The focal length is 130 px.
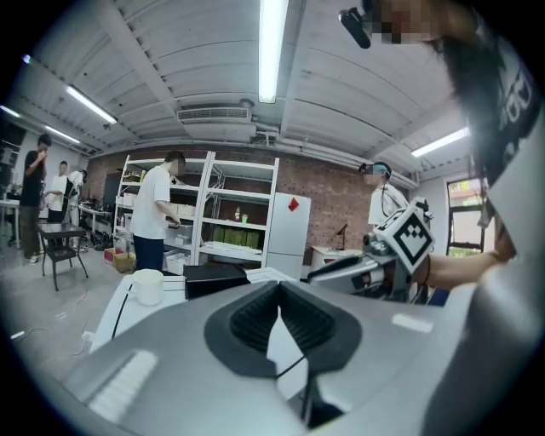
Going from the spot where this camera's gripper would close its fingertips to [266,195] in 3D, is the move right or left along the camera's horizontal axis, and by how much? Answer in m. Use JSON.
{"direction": "left", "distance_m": 0.114}

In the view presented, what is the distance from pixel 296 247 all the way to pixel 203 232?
1.664 m

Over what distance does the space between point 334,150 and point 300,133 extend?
0.766 meters

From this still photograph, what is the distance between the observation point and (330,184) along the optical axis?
8.362ft

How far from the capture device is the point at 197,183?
2333 millimetres

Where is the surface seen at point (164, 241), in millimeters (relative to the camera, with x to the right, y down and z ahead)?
(-1677, 360, 1598)

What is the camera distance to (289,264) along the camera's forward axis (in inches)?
70.52

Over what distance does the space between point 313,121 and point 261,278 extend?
253.1 cm

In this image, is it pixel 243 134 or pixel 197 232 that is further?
pixel 243 134

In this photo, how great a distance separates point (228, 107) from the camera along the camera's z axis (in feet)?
5.085

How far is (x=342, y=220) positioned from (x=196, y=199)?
301.1 cm

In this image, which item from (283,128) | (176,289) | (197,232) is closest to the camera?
(176,289)

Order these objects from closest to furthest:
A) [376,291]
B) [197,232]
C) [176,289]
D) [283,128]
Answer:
1. [376,291]
2. [176,289]
3. [197,232]
4. [283,128]

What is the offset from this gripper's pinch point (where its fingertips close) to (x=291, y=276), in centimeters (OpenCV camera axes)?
(24.2, 80.8, 167.5)

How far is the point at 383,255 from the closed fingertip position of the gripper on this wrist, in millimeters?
153

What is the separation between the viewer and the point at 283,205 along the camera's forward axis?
71.17 inches

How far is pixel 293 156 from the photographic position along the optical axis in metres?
2.503

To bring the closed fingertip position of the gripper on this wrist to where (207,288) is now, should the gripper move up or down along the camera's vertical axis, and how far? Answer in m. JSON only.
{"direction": "down", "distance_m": 0.214}

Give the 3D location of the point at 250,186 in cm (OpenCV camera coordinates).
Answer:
(-45.6, -61.1, 239.6)

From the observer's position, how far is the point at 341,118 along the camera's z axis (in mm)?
1716

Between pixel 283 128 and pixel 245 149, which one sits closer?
pixel 283 128

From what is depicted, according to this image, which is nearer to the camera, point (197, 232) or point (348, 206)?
point (197, 232)

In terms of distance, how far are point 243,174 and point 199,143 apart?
4.374ft

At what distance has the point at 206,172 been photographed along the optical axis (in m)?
1.704

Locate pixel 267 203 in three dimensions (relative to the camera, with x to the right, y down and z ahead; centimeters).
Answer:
(-12.0, -26.2, 225.1)

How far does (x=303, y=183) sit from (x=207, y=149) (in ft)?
7.124

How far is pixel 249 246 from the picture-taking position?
1.938 meters
